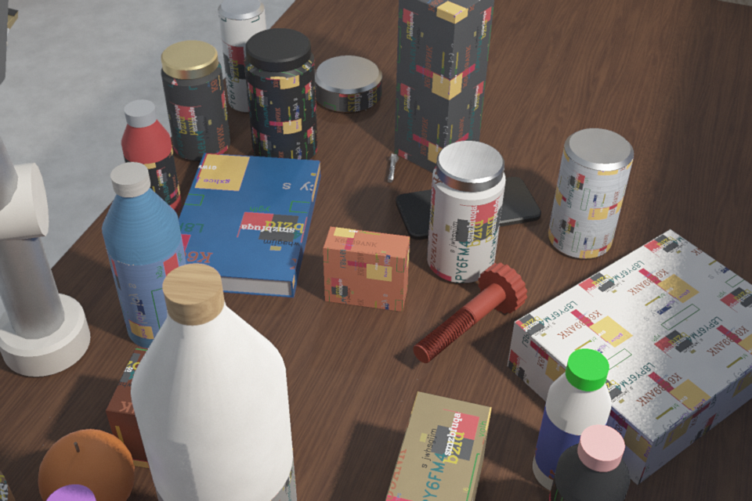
How far off is the bottle at (212, 400) from whoever took this picture? Around 0.491 m.
How far off is pixel (617, 168) from whoever took this picture? Around 0.865 m.
How far off is the jar at (195, 99) from whoever took this picture? Around 0.997 m.
How far off is the box at (366, 268) from whoever took this picture? Around 0.858 m.
How far off is pixel (265, 50) from whoever took this picture? Around 0.969 m.
How far off is pixel (398, 215) from whoever took this picture? Around 0.994 m.
